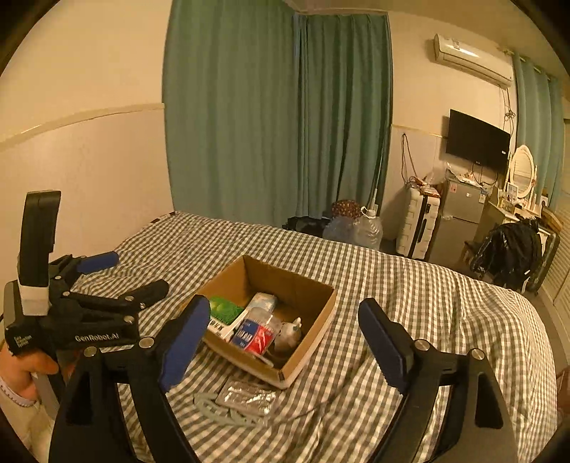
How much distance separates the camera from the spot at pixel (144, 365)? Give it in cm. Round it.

6 cm.

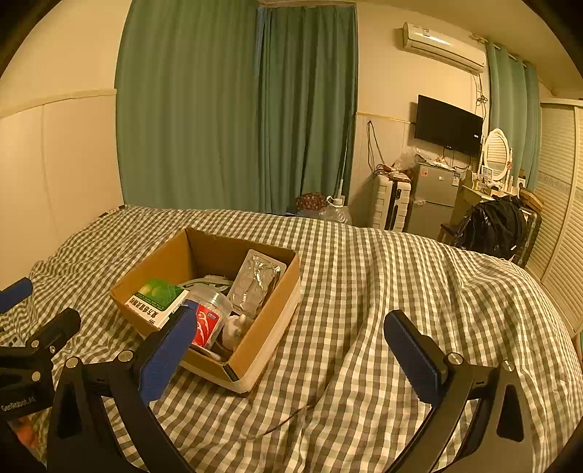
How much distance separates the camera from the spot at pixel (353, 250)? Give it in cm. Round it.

47 cm.

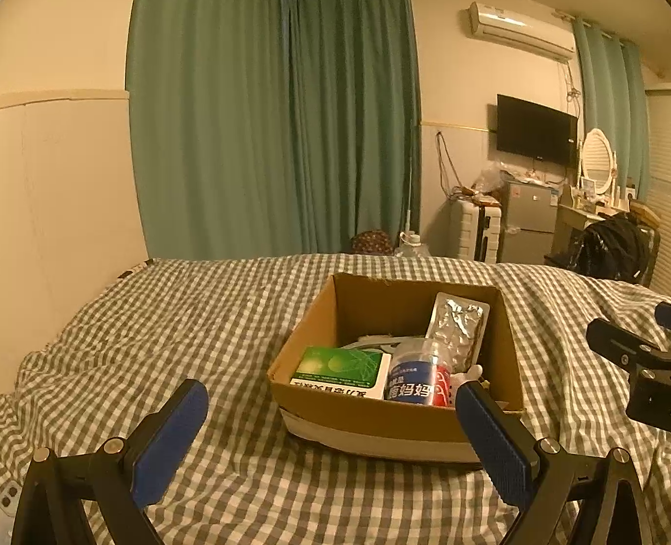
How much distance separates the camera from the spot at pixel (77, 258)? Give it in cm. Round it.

44 cm.

